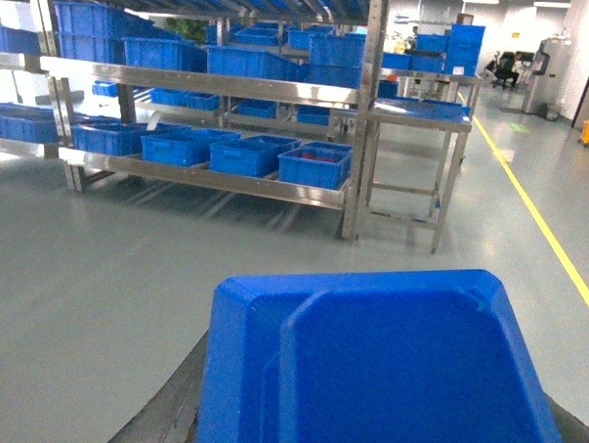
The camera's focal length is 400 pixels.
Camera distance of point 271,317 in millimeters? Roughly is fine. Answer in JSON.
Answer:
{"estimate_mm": 67}
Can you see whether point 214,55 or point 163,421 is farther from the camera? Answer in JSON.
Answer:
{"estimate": "point 214,55"}
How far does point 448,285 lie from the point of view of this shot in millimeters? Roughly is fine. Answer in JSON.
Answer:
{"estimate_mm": 62}
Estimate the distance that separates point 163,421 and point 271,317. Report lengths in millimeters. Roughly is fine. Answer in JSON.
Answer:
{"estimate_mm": 24}
